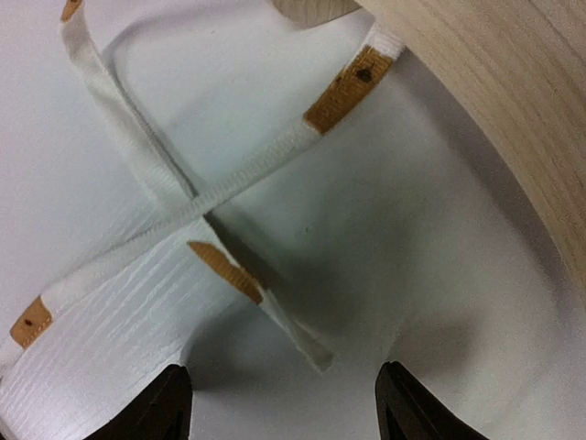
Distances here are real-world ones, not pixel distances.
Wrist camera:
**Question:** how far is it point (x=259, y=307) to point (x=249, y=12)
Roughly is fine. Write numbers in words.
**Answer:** one hundred nine millimetres

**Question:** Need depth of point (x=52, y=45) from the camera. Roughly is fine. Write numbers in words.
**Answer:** one hundred four millimetres

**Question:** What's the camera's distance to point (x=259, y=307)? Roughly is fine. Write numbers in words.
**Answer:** ninety-seven millimetres

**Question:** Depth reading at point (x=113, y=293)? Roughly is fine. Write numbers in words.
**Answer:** ninety-seven millimetres

